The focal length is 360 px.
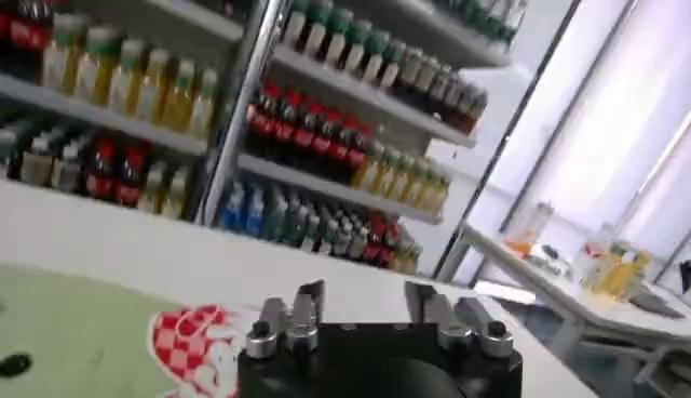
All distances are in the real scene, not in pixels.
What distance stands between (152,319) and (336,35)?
1101mm

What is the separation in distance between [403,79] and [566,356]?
102.1 cm

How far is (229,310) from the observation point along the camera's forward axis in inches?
13.86

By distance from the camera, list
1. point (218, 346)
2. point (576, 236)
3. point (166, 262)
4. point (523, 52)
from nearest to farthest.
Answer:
1. point (218, 346)
2. point (166, 262)
3. point (523, 52)
4. point (576, 236)

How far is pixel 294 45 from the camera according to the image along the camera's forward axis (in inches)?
45.29

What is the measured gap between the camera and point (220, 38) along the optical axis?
1.288m

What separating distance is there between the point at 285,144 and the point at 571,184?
2387mm

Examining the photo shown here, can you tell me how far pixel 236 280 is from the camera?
40.3 centimetres

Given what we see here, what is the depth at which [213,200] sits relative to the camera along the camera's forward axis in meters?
1.094

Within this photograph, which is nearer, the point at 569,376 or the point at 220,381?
the point at 220,381

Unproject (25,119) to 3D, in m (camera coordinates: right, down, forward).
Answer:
(-0.989, -0.259, 1.089)

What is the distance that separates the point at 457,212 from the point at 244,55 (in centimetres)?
173.8

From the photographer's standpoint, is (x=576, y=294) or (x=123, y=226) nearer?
(x=123, y=226)

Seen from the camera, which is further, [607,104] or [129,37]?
[607,104]

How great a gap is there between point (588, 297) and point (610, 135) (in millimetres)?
2127

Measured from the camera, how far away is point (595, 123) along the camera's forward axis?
8.431ft

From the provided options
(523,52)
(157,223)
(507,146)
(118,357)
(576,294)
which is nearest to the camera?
(118,357)

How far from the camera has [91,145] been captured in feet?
3.651

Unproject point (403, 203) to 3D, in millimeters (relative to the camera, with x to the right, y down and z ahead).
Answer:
(231, 0, 1455)

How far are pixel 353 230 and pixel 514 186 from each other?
159.3cm

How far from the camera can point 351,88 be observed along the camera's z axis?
122.5cm

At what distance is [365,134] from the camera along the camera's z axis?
1.333m

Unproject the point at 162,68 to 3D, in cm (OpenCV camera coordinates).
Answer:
(-53.6, -39.3, 103.1)
